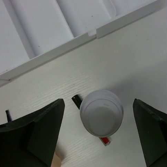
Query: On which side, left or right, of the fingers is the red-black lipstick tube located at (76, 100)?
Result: Left.
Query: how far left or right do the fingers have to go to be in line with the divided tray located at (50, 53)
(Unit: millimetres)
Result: Left by 80 millimetres.
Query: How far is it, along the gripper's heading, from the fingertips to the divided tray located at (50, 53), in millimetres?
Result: About 106 millimetres.
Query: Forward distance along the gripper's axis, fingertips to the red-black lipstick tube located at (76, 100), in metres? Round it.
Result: About 0.05 metres.
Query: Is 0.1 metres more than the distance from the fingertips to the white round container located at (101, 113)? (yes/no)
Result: Yes.
